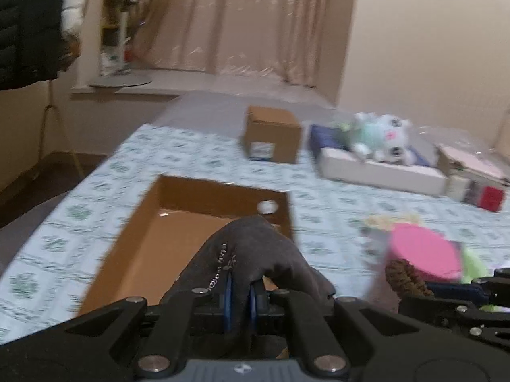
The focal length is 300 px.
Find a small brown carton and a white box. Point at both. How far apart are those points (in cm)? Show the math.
Small brown carton: pixel (273, 132), depth ~ 70.7 cm
White box: pixel (338, 164), depth ~ 68.3 cm
Difference in the image plane ~ 17.2 cm
Depth difference = 70.7 - 68.3 = 2.4 cm
Straight-line distance = sqrt(difference in the image plane**2 + depth difference**2) = sqrt(17.2**2 + 2.4**2) = 17.4 cm
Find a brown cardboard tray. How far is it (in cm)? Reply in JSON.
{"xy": [179, 212], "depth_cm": 49.8}
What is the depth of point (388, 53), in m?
1.313
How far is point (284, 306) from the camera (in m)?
0.097
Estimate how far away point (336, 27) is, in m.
1.516
